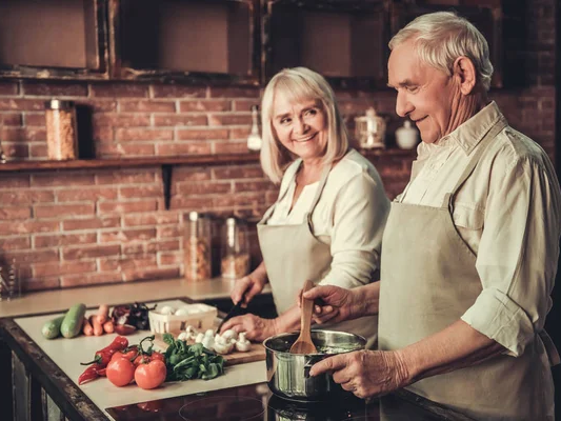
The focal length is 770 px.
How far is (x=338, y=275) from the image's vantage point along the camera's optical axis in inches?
92.4

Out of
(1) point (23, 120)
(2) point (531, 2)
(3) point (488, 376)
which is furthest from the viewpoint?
(2) point (531, 2)

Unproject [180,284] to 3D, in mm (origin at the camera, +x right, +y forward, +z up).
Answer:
(-492, 3782, -365)

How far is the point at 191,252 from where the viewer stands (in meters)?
3.85

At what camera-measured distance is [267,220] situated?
2.86 m

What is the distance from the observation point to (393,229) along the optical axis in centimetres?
190

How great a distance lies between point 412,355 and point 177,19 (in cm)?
276

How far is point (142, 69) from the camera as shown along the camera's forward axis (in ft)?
12.1

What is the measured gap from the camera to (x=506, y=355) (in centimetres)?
172

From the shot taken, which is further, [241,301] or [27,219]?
[27,219]

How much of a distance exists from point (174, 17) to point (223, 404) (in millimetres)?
2608

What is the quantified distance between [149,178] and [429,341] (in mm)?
2504

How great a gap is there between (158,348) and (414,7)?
277 cm

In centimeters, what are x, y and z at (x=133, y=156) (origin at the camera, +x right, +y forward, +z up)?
(-73, 381, 27)

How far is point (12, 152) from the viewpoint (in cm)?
355

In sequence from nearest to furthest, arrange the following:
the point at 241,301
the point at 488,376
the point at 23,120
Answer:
the point at 488,376
the point at 241,301
the point at 23,120

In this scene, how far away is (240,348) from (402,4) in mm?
2712

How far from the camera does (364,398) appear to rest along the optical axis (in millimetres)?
1657

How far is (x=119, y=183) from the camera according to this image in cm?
381

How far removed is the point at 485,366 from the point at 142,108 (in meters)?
2.52

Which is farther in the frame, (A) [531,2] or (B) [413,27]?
(A) [531,2]

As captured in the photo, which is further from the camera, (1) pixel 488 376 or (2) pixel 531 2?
(2) pixel 531 2

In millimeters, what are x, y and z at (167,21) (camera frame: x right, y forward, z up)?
(-569, 3883, 955)
